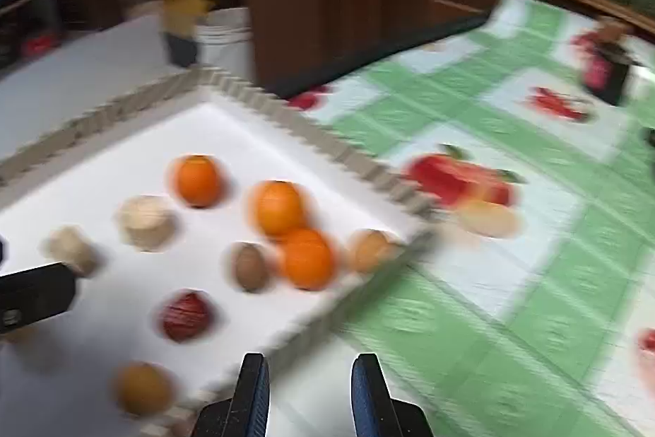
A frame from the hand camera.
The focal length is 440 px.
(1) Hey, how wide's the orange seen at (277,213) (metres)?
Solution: around 0.029 meters
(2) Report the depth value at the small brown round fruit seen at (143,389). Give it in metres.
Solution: around 0.173 meters
